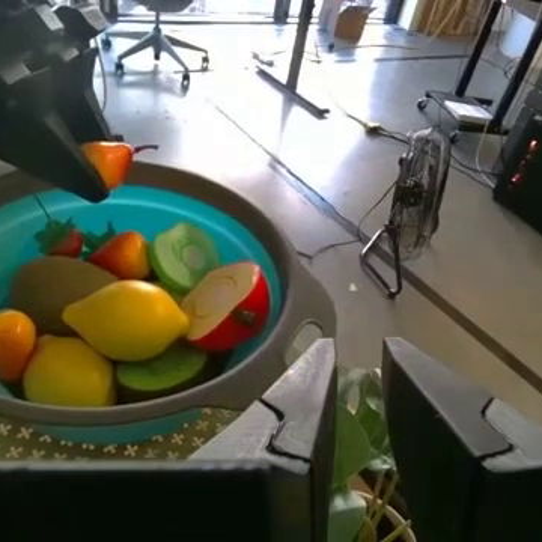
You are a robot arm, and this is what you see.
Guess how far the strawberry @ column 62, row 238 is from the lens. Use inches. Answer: Depth: 11.9 in.
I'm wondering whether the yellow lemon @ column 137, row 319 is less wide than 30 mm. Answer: Nope
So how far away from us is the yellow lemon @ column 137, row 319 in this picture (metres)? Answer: It's 0.250 m away.
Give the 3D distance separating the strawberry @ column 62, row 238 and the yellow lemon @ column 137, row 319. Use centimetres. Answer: It comes to 9.7 cm.
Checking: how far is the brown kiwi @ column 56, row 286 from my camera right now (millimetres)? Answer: It's 273 mm away.
